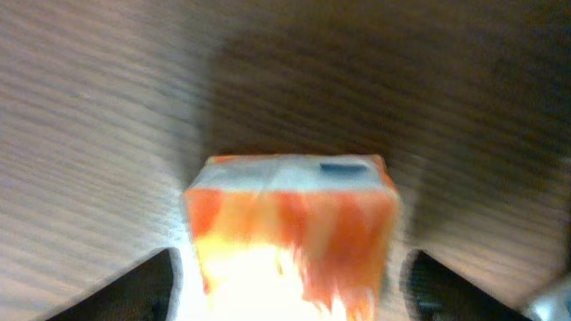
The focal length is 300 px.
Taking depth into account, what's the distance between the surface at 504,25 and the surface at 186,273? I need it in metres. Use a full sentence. The surface at 504,25 and the surface at 186,273 sit about 0.129m from each other.
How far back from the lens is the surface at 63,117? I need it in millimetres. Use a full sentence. Relative to the camera, the surface at 63,117 sits at a depth of 94mm.
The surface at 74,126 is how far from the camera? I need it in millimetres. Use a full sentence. The surface at 74,126 sits 95mm from the camera.
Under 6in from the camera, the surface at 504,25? Yes
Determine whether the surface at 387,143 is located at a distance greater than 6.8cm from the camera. Yes
